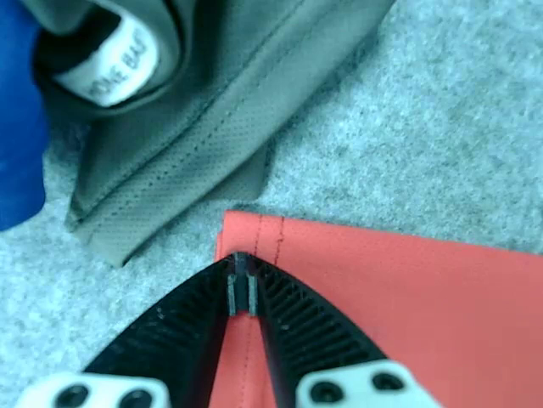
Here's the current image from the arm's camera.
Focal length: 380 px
> What is the range offset of the red shirt @ (x=382, y=297) behind the olive shirt @ (x=187, y=111) in millimeters?
approx. 23 millimeters
> Could you check which is nearer to the camera, the surface at (x=159, y=112) or the blue shirt @ (x=17, y=111)?
the blue shirt @ (x=17, y=111)
> How do the surface at (x=518, y=338) and the surface at (x=363, y=371) compare, which is closer to the camera?
the surface at (x=363, y=371)
> Could you estimate how far the surface at (x=264, y=251) is from the camera in millimeters?
approx. 120 millimeters
> What's the range from the camera to the surface at (x=421, y=290) in millimeters?
approx. 124 millimeters
